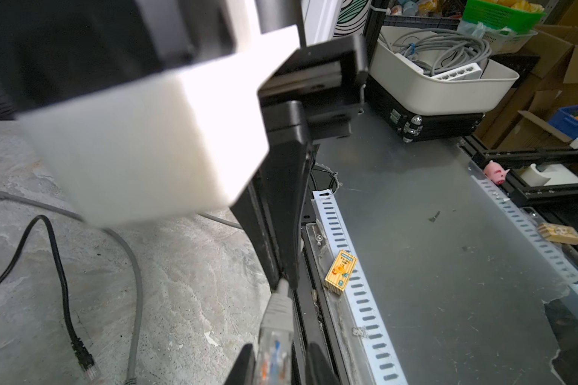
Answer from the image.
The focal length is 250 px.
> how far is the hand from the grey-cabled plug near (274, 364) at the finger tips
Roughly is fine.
7 mm
